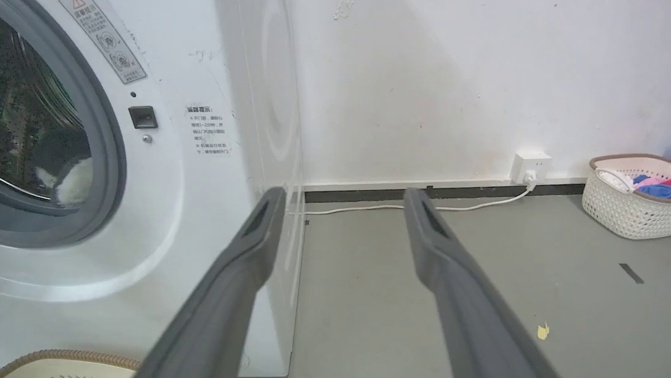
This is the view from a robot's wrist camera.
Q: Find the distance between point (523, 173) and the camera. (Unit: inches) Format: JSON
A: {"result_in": 35.7}
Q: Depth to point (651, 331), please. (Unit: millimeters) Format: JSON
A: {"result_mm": 579}
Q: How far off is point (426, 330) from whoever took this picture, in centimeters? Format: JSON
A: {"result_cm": 61.2}
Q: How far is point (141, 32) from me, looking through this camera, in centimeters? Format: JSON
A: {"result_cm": 23.0}
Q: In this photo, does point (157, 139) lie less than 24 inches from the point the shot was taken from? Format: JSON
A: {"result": true}
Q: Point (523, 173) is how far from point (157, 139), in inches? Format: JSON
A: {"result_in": 38.2}
